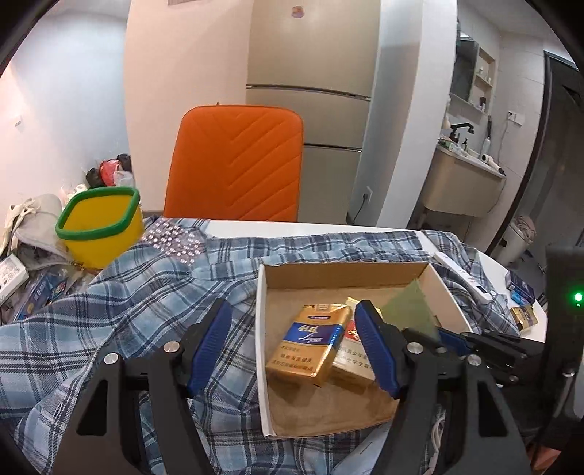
Is the spot at (167, 212) more distant from the camera than 130 cm?

no

depth from camera for the spot at (277, 399)

16.9 cm

please estimate depth for the spot at (416, 100)

81.8 cm

Say which is nearer to the lens: the spot at (353, 105) or the spot at (108, 293).

the spot at (108, 293)

the camera and the spot at (202, 423) less than 30 cm apart?

yes

Depth reading at the spot at (398, 198)?

119.4 cm

What distance is there between the spot at (277, 399) and the spot at (353, 105)?

99.1 cm

